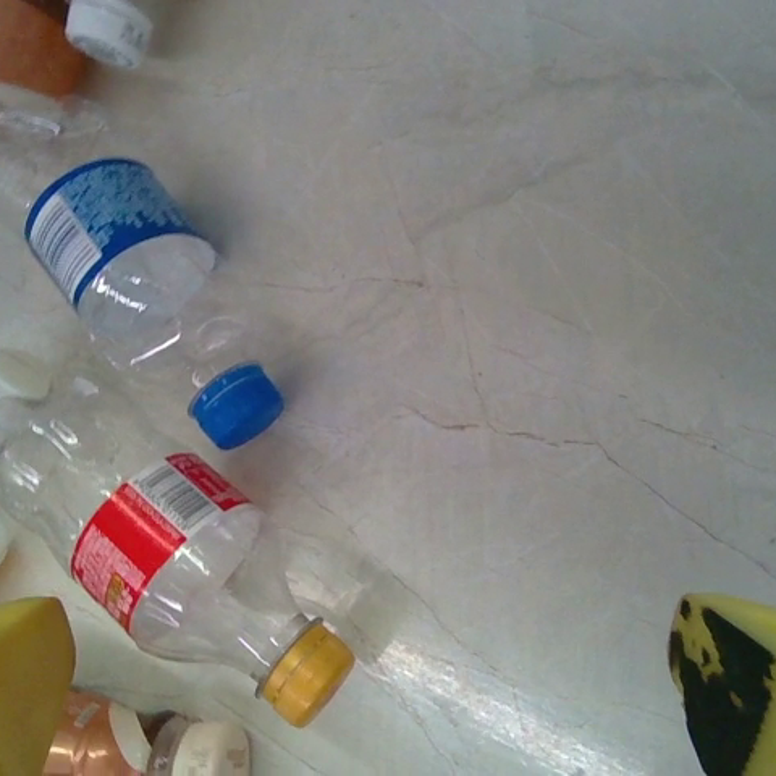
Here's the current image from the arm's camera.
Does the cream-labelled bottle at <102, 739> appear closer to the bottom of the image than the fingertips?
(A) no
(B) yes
(B)
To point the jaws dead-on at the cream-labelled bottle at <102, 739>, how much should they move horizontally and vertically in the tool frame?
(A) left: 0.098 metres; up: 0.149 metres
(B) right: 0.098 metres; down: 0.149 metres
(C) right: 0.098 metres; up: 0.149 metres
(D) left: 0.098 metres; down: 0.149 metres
(D)
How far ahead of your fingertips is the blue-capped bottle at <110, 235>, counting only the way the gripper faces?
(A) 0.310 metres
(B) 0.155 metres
(B)
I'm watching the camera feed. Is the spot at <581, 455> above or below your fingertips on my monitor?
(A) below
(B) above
(B)
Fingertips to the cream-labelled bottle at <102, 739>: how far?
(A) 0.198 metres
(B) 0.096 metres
(A)
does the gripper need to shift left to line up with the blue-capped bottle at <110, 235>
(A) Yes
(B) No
(A)
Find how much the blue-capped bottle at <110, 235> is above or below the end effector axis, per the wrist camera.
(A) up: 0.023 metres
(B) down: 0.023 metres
(A)
